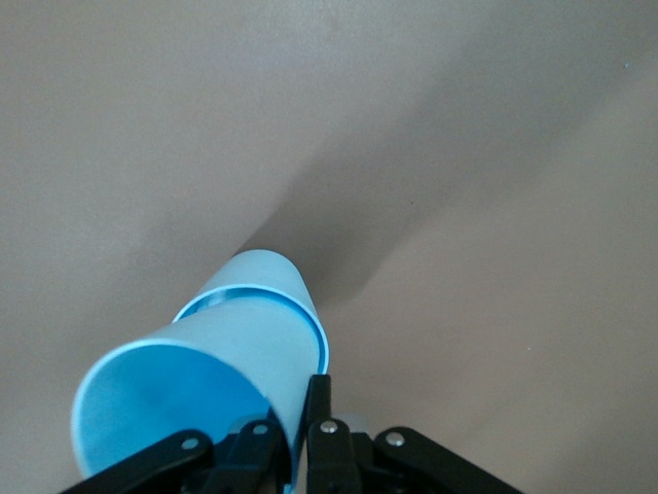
[request] Depth to point 123,303, please. (in inches) Round it. Return JSON.
[reply] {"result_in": 10}
[request] Is the blue cup near 195,386 or point 36,431 the nearer one? Return JSON.
[reply] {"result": "blue cup near 195,386"}
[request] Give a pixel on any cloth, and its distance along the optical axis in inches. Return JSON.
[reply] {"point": null, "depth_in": null}
